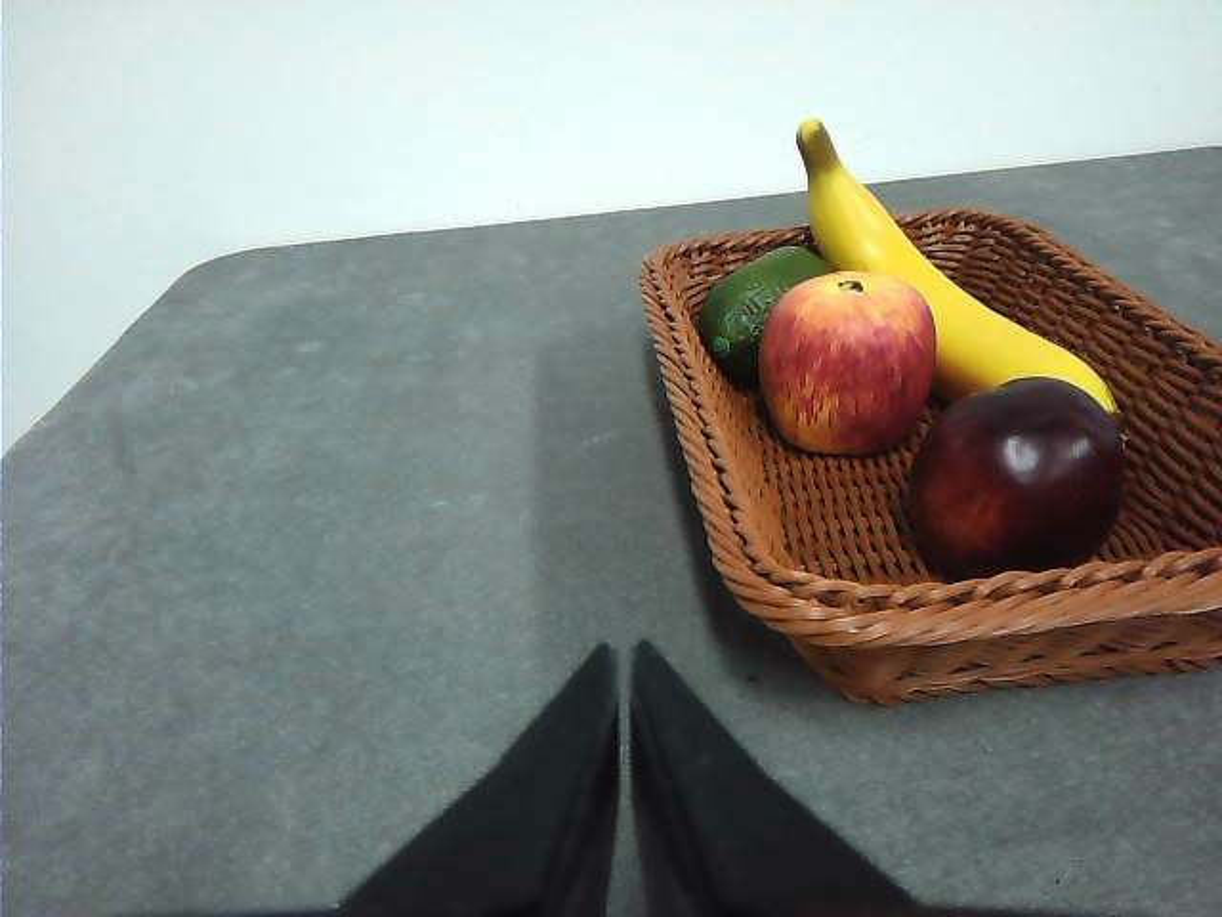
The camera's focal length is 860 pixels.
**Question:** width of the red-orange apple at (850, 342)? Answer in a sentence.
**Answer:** My estimate is 6.6 centimetres.

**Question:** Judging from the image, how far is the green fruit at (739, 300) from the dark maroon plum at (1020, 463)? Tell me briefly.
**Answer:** Best guess: 16.4 centimetres.

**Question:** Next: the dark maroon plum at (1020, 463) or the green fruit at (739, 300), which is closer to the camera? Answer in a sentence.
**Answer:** It's the dark maroon plum.

